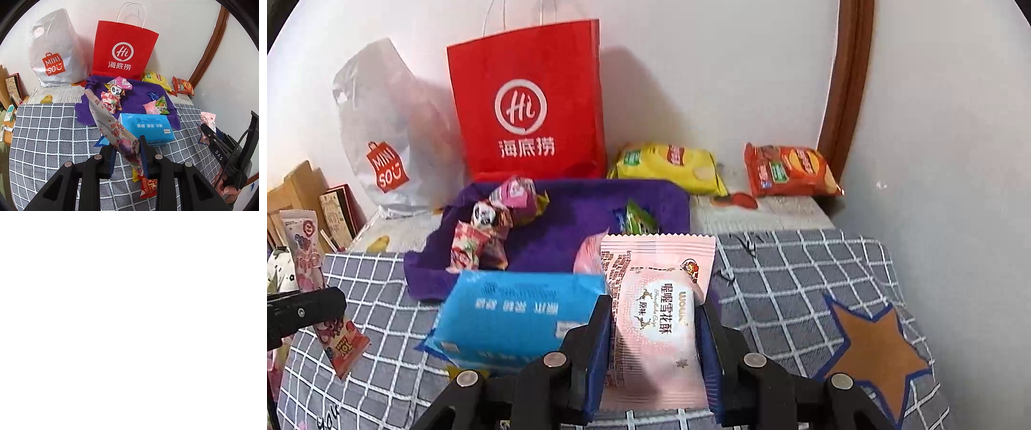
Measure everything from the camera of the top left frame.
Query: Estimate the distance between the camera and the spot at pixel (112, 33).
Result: 0.264 meters.
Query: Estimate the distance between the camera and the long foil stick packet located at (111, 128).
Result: 0.091 meters.
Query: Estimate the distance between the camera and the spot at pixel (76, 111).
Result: 0.264 meters.
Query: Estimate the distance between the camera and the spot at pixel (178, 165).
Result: 0.066 meters.
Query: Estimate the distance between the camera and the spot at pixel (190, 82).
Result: 0.636 meters.
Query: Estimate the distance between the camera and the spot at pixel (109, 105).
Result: 0.297 meters.
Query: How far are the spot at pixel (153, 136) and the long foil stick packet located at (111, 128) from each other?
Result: 0.181 meters.
